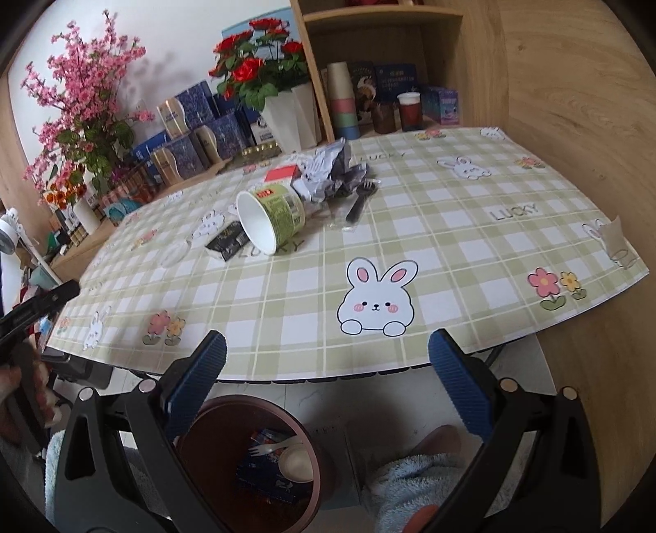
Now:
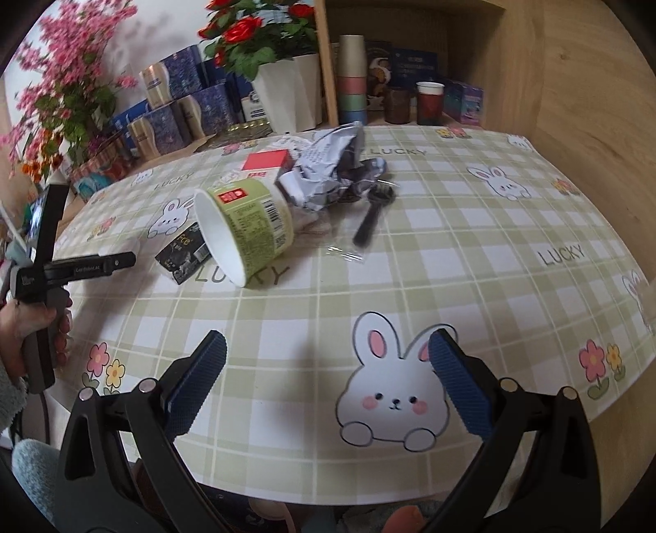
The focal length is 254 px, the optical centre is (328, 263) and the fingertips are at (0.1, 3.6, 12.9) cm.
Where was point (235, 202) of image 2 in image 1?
[267, 197]
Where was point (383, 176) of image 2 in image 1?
[368, 176]
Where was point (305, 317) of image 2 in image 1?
[316, 266]
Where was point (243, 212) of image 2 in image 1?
[272, 202]
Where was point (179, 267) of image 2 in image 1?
[226, 249]
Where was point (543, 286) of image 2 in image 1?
[492, 234]
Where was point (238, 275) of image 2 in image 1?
[270, 246]
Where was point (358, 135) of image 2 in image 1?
[344, 149]
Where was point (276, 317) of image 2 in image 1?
[297, 268]
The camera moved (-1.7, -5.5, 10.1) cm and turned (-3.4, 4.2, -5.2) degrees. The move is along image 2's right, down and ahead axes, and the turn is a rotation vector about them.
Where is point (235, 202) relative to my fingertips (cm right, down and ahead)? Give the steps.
Match in image 1: (267, 197)
Lens distortion: small
With the camera's turn undone = (267, 197) rotated by (3.4, -4.2, 5.2) degrees = (253, 173)
Shift in y = 173 − 202 = -29 px
Pixels from centre = 173 − 263 = -90 px
Depth = (focal length × move down − pixels from centre × move ahead) ÷ shift = (254 × (-5.5) − (-90) × 10.1) ÷ (-29) = (-1397 − (-909)) ÷ (-29) = -488 ÷ (-29) = 16.8 cm
Right of the camera ≈ -6.6 cm
Down from the camera ≈ -4.3 cm
From the fingertips = (right, down, depth) − fingertips = (-6.6, -4.3, 16.8) − (0.1, 3.6, 12.9) = (-6.7, -7.9, 3.9) cm
Between the fingers? no
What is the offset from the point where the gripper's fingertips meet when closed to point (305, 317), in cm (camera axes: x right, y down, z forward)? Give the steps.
Match in image 1: (316, 266)
Lens distortion: small
With the camera's turn undone = (316, 266) rotated by (3.4, -4.2, 5.2) degrees = (298, 249)
Shift in y = 249 − 317 = -68 px
Pixels from centre = 249 − 263 = -14 px
Depth = (focal length × move down − pixels from centre × move ahead) ÷ shift = (254 × (-5.5) − (-14) × 10.1) ÷ (-68) = (-1397 − (-141.4)) ÷ (-68) = -1255.6 ÷ (-68) = 18.5 cm
Right of the camera = (x − centre x) × depth ÷ focal length = (305 − 328) × 18.5 ÷ 254 = -1.7 cm
Down from the camera = (y − centre y) × depth ÷ focal length = (317 − 263) × 18.5 ÷ 254 = 3.9 cm
From the fingertips = (right, down, depth) − fingertips = (-1.7, 3.9, 18.5) − (0.1, 3.6, 12.9) = (-1.8, 0.3, 5.6) cm
Between the fingers? no
